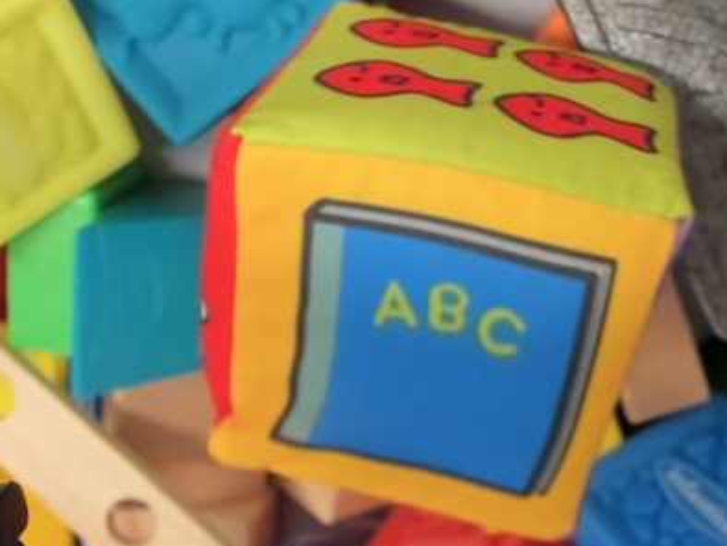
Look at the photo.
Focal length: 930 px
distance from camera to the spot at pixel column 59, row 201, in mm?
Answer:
That's 240 mm.
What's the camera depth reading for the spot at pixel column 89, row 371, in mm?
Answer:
Estimated at 242 mm.
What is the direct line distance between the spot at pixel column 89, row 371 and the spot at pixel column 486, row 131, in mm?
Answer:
Best guess: 132 mm.
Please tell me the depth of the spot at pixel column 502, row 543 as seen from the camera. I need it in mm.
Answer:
I'd estimate 266 mm.
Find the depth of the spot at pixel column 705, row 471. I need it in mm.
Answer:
Around 238 mm.
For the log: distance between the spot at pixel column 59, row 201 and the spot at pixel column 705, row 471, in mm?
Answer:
178 mm
